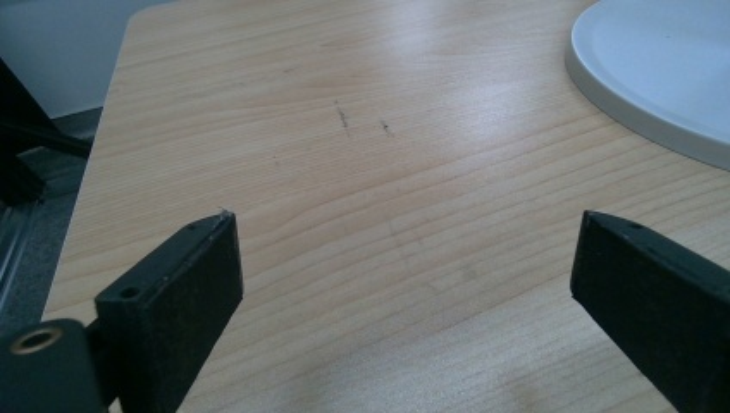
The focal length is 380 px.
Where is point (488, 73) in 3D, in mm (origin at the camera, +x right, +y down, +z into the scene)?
(79, -86, 241)

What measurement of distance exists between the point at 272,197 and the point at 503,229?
109 millimetres

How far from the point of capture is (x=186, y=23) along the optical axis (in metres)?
0.345

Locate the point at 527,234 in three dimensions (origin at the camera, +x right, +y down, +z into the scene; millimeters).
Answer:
(68, 12, 156)

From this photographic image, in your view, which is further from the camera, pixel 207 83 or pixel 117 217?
pixel 207 83

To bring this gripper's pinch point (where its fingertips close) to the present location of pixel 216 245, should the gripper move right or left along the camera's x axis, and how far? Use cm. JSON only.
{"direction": "left", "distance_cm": 4.2}

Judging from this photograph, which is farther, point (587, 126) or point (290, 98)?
point (290, 98)

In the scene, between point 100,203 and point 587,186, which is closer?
point 587,186

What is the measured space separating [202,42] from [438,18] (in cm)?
19.8

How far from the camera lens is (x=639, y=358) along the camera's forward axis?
7.4cm

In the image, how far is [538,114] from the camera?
20.8cm

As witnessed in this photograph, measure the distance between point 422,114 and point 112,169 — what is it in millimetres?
181

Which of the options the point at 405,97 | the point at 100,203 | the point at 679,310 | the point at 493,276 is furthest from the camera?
the point at 405,97

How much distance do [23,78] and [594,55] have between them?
1548 millimetres

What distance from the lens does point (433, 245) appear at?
15.8 centimetres

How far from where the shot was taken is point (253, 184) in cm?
19.3

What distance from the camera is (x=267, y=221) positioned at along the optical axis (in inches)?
6.93

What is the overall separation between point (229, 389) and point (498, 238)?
11.7 centimetres

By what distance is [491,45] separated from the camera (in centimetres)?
26.3

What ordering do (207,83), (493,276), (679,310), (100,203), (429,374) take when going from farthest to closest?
(207,83), (100,203), (493,276), (429,374), (679,310)

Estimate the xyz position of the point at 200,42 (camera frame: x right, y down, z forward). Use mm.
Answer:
(-139, -139, 314)

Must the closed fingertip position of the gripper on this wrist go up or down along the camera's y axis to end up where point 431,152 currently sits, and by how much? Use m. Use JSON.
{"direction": "up", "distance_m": 0.036}

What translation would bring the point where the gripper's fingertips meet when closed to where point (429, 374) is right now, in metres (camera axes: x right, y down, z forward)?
(0.012, 0.048, 0.010)

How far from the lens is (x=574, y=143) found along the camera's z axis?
7.47 inches

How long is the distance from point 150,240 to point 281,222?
0.063 m

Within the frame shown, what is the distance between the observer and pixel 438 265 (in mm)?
151

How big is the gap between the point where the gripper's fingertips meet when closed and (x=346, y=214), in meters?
0.063
